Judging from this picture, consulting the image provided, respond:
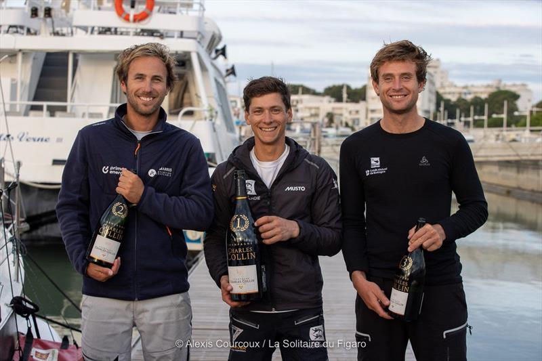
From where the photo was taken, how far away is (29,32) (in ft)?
54.4

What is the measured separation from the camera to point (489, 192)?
37719mm

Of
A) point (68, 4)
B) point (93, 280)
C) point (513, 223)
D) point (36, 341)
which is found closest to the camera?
point (93, 280)

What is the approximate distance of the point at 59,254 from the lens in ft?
47.9

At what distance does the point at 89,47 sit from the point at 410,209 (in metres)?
12.3

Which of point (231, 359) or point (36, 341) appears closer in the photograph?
point (231, 359)

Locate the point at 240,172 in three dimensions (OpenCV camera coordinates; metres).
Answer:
(-0.15, -0.04, 3.33)

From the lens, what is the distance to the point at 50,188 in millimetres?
12641

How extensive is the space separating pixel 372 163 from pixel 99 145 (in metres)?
1.31

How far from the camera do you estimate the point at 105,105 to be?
1209cm

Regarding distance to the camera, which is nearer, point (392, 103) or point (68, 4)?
point (392, 103)

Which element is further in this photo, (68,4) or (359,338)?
(68,4)

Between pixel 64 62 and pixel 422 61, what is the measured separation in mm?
15290

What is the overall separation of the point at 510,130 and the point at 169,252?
2518 inches

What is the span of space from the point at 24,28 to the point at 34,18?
32cm

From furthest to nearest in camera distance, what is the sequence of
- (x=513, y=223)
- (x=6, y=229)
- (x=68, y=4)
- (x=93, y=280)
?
(x=513, y=223)
(x=68, y=4)
(x=6, y=229)
(x=93, y=280)

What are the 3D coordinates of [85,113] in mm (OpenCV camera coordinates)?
(-3763, -1362, 14156)

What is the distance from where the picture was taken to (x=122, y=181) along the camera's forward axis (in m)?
3.14

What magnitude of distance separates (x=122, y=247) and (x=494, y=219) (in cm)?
2296

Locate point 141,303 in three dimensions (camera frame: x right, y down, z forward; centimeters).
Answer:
(-61, 58, 326)

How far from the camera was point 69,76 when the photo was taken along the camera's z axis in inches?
582

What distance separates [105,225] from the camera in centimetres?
314

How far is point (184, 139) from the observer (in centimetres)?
343
